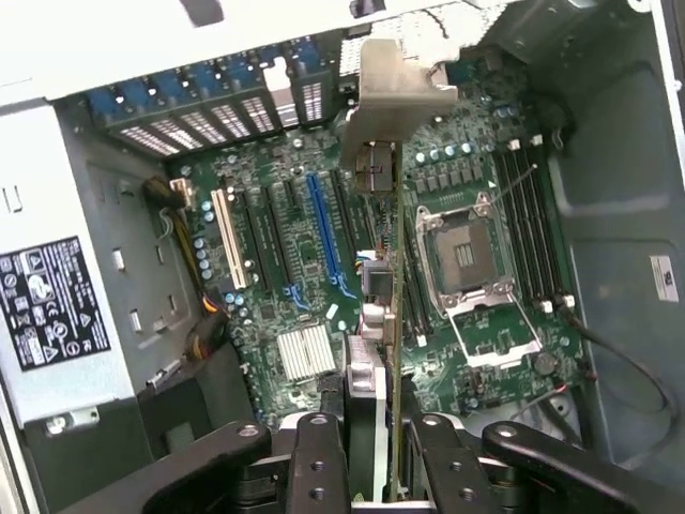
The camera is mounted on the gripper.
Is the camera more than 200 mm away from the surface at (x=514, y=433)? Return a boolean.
false

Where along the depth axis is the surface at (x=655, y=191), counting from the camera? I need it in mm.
Roughly 262 mm.

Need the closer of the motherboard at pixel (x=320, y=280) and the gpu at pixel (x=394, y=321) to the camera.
The gpu, by the look of it.

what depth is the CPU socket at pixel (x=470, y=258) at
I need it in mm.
I'd estimate 376 mm.

